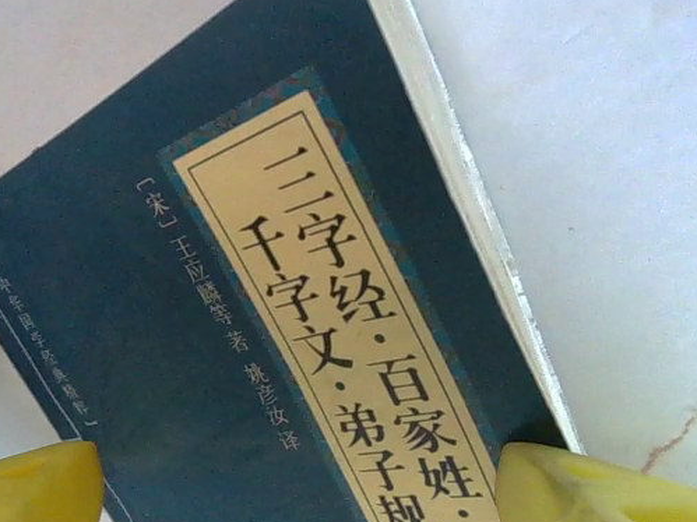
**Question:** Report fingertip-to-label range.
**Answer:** 2.3 cm.

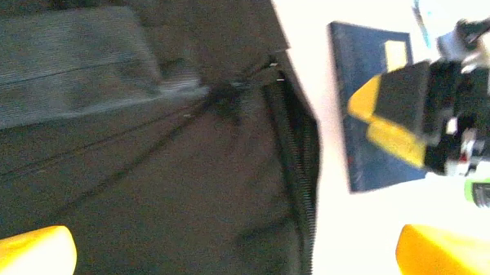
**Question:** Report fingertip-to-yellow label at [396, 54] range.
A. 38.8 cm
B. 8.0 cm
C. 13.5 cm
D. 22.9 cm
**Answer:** A. 38.8 cm

